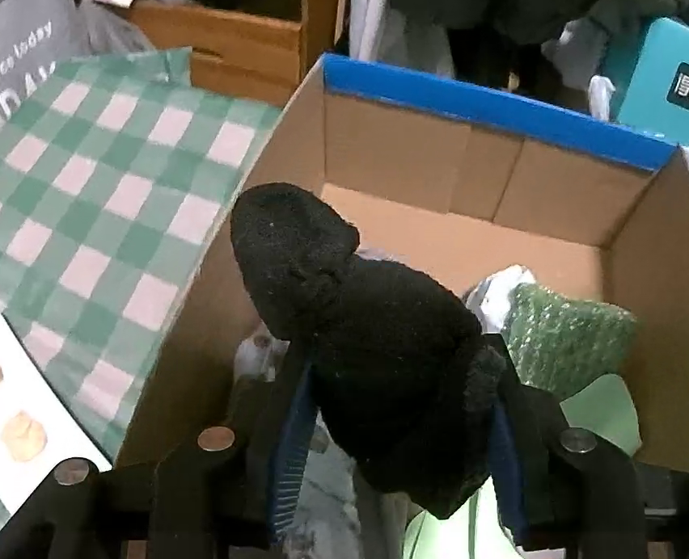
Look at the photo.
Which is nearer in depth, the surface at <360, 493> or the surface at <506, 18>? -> surface at <360, 493>
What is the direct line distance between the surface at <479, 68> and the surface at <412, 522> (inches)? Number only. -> 31.4
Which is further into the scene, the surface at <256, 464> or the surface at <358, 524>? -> surface at <358, 524>
